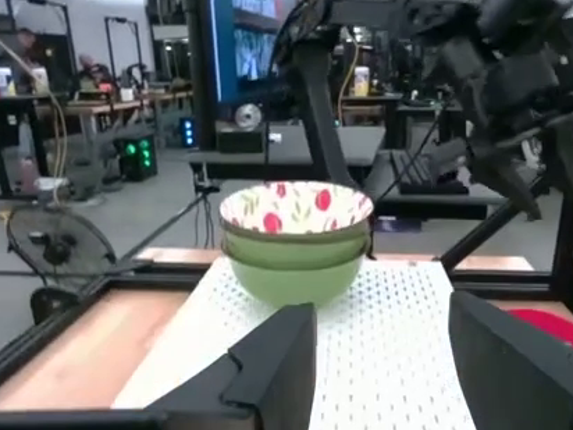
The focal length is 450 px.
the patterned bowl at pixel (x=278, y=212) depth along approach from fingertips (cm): 28.9
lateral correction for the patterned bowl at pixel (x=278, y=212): left
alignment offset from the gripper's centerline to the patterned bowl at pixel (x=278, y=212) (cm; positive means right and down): -6.2, 6.8
